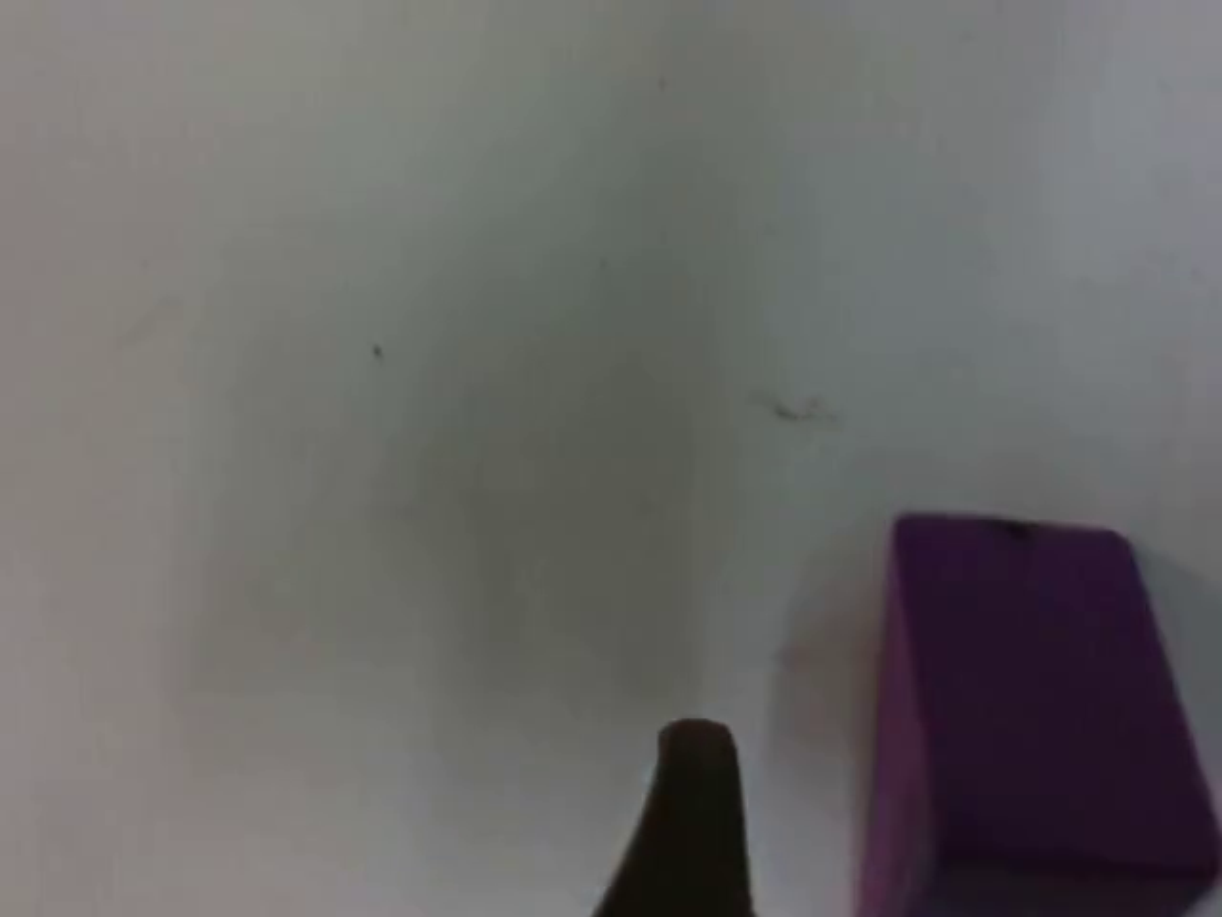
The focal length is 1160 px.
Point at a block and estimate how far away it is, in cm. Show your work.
Position in the image: (1032, 709)
Edges: (877, 715), (1184, 715)
Size in pixels = 1184 - 877 = 307 px
True size ~ 3.2 cm
Depth = focal length * true size / size in pixels = 1160 * 3.2 / 307 = 12.1 cm
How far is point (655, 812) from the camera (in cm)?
9.2
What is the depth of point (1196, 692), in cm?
14.4
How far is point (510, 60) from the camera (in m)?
0.137
